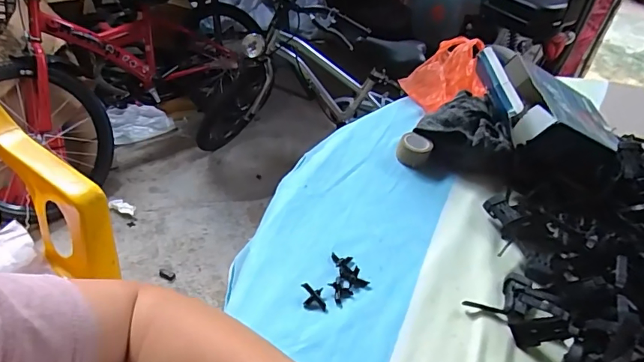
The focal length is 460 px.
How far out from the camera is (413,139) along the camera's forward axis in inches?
21.62

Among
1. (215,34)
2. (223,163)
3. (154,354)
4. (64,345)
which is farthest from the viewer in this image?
(215,34)

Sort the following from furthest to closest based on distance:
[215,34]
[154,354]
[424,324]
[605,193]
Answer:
1. [215,34]
2. [605,193]
3. [424,324]
4. [154,354]

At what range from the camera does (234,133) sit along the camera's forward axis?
1858 mm

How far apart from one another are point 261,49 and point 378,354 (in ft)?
4.16

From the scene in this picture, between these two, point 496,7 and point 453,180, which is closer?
point 453,180

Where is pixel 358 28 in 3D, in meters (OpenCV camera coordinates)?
(0.108, -0.458, 1.357)

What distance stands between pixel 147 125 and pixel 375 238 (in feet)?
5.49

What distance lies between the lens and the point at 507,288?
434 mm

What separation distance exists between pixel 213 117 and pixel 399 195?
1.40 meters

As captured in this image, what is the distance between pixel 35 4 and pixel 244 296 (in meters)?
1.54

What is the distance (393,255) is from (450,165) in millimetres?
157

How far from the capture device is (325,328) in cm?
38.1

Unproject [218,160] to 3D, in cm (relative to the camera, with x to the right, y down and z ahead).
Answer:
(-42.3, -8.6, 182.2)

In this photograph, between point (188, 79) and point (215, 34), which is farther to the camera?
point (215, 34)

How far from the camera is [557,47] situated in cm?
178.6

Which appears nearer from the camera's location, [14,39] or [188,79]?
[14,39]

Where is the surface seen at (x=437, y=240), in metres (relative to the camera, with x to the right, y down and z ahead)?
(0.113, 0.059, 0.469)

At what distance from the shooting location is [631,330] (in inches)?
12.84

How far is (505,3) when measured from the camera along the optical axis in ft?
6.21

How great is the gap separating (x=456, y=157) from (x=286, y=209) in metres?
0.21

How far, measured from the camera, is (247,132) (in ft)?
6.50

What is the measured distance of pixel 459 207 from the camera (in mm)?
517
